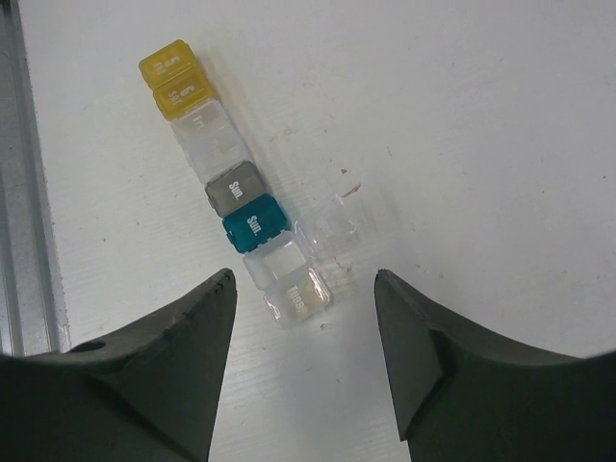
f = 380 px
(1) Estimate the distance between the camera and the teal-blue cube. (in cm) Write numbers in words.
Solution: Twenty-five centimetres
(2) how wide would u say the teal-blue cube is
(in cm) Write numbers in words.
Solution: Four centimetres
